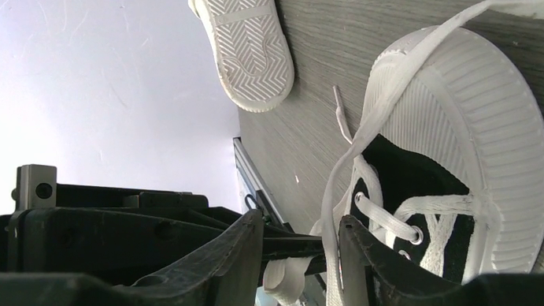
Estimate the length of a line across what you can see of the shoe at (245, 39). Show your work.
Actual span ≈ 7.4 cm
Edge pixels: (213, 53), (280, 25)
Apparent span = sqrt((280 - 213)^2 + (53 - 25)^2) = 73 px
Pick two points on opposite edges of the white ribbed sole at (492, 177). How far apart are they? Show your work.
Actual span ≈ 9.1 cm
Edge pixels: (427, 61), (536, 255)
Apparent span = sqrt((536 - 427)^2 + (255 - 61)^2) = 223 px
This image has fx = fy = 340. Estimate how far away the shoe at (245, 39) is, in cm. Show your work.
Depth = focal length * actual span / apparent span = 340 * 7.4 / 73 = 34.5 cm
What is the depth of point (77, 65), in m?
0.607
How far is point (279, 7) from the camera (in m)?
0.362
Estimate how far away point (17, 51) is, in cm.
56.5
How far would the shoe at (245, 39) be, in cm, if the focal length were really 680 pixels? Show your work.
Depth = focal length * actual span / apparent span = 680 * 7.4 / 73 = 68.9 cm
